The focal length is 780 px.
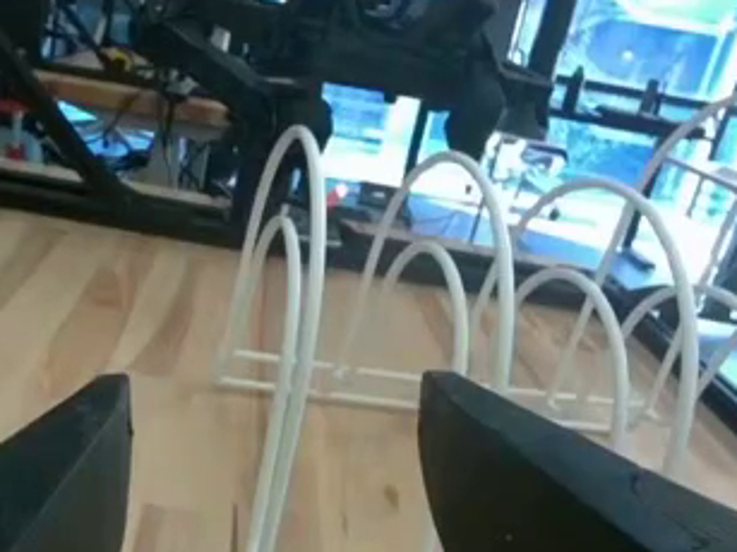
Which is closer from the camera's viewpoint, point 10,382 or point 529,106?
point 10,382

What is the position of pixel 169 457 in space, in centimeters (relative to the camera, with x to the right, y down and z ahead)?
(-10.3, 9.3, 39.0)

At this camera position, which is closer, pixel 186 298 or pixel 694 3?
pixel 186 298

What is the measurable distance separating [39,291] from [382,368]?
0.836 ft

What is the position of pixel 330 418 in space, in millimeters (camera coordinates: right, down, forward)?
(-25, 86, 473)

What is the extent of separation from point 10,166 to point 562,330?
1.823 feet

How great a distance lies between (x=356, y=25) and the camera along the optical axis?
665 mm

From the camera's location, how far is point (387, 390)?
1.740 feet

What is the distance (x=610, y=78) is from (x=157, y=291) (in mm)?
4225

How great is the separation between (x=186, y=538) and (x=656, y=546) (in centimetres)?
30.5

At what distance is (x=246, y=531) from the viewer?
1.155 ft

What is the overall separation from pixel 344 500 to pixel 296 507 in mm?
29

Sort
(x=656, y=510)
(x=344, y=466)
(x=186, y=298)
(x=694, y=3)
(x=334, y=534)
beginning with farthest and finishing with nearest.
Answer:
(x=694, y=3) → (x=186, y=298) → (x=344, y=466) → (x=334, y=534) → (x=656, y=510)

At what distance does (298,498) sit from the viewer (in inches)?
15.35

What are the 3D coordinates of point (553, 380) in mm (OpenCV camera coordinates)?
(133, 78, 616)

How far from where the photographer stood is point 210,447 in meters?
0.41

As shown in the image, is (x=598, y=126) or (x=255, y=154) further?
(x=598, y=126)

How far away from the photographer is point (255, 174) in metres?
0.74

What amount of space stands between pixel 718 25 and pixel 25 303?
14.772ft

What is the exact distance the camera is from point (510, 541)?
8.4 cm

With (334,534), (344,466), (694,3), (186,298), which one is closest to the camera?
(334,534)

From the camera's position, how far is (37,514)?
2.48 inches

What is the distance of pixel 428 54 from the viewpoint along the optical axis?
2.194ft
